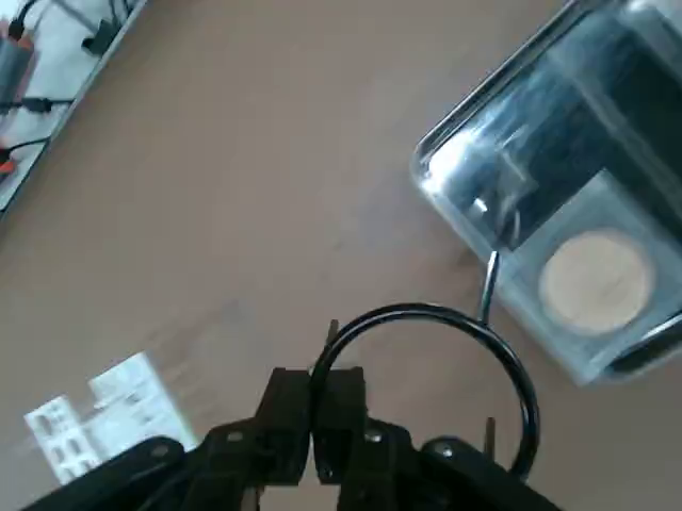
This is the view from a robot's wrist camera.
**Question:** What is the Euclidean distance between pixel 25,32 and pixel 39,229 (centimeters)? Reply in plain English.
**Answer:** The vector from pixel 25,32 to pixel 39,229 has a length of 23.3 cm.

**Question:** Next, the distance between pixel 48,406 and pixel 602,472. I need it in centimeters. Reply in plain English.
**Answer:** A string stretched from pixel 48,406 to pixel 602,472 would measure 57.9 cm.

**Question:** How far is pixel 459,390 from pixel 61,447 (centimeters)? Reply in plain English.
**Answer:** The segment joining pixel 459,390 and pixel 61,447 has a length of 45.0 cm.

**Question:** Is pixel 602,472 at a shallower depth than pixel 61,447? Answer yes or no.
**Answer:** yes

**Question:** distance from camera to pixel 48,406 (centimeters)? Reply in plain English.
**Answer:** Measured from the camera, pixel 48,406 is 46.0 cm away.

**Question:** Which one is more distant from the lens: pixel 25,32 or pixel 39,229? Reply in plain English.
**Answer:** Between pixel 39,229 and pixel 25,32, the one that lies farther from the camera is pixel 39,229.

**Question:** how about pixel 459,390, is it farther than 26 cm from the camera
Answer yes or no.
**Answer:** yes

